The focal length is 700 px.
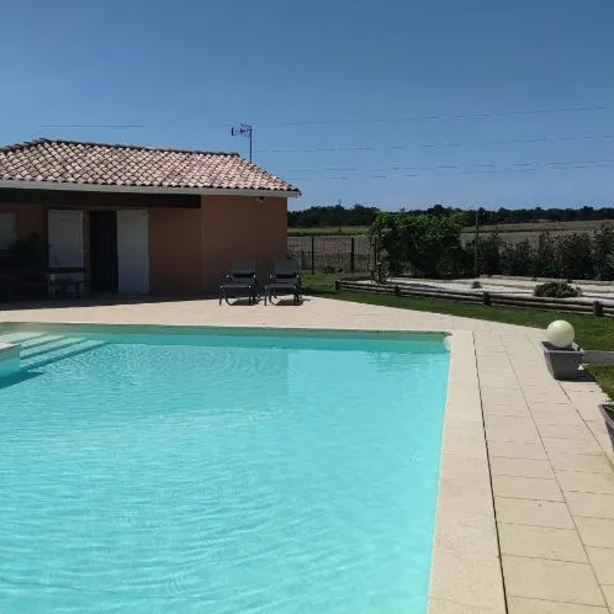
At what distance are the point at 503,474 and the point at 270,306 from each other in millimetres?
11373

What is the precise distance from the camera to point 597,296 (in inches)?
686

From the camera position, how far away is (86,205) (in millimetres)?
18133

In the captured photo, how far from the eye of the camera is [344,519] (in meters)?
4.82

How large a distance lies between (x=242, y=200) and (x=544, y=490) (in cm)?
1543

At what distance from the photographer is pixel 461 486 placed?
4610 mm

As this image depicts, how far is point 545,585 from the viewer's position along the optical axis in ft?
10.9

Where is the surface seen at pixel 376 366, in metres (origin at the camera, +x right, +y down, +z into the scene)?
(1.01, 0.87, 10.20)

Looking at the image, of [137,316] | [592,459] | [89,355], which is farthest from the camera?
[137,316]

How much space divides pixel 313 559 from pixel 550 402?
3.60 meters

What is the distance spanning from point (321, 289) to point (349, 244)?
31.9 ft

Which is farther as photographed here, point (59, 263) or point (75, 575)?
point (59, 263)

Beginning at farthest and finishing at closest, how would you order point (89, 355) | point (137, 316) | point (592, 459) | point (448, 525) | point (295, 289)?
point (295, 289) → point (137, 316) → point (89, 355) → point (592, 459) → point (448, 525)

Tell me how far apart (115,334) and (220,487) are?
759cm

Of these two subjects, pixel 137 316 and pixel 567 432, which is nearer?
pixel 567 432

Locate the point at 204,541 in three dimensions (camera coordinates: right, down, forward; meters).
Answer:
(-0.66, 1.50, 4.51)

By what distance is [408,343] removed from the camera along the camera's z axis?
38.0 ft

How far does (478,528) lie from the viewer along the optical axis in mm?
3939

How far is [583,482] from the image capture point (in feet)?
15.5

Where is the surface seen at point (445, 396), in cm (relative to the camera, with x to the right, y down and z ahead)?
(154, 99, 780)

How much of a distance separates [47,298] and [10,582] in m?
14.4

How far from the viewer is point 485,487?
4583 mm

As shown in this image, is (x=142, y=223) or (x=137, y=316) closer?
(x=137, y=316)
